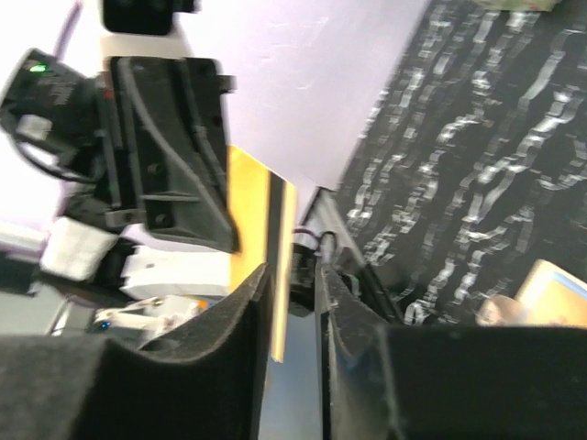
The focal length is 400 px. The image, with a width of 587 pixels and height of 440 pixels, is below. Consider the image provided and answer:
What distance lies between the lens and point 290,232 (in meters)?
0.146

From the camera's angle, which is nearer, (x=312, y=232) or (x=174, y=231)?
(x=174, y=231)

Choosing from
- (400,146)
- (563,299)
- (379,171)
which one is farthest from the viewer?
(379,171)

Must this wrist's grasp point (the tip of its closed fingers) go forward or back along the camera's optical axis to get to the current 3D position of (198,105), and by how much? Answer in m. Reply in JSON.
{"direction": "forward", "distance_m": 0.076}

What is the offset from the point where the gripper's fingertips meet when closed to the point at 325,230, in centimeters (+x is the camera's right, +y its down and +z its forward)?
(5.9, 0.0, 58.6)

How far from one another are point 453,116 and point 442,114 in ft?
0.088

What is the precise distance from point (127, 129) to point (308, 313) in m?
0.345

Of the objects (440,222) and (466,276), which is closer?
(466,276)

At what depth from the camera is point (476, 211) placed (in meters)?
0.400

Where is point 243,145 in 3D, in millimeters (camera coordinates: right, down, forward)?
(-95, -144, 772)

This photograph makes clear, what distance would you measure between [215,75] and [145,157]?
0.063 meters

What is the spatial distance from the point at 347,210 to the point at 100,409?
66.6 cm

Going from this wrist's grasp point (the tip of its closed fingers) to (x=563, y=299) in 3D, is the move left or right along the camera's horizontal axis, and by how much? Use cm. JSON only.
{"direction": "right", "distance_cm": 19.8}

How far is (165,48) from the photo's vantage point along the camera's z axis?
0.239 m

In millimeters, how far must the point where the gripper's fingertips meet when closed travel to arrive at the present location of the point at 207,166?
85

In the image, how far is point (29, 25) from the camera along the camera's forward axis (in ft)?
1.955

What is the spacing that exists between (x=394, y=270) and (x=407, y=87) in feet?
0.998

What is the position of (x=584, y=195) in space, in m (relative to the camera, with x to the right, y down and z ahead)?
(0.226, -0.019, 0.295)

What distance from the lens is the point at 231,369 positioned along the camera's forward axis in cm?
9.1

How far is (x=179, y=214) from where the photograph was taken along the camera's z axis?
231 mm

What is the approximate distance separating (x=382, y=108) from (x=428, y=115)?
15.6 cm

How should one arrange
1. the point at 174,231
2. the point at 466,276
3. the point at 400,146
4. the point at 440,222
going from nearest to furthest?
the point at 174,231 < the point at 466,276 < the point at 440,222 < the point at 400,146

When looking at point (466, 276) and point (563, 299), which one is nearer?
point (563, 299)

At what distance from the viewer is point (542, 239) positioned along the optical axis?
0.318 meters

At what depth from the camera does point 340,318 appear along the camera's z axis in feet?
0.294

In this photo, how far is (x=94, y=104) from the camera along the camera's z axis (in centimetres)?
28.2

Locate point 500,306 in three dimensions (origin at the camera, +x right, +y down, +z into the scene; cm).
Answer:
(16.7, 7.0, 31.1)
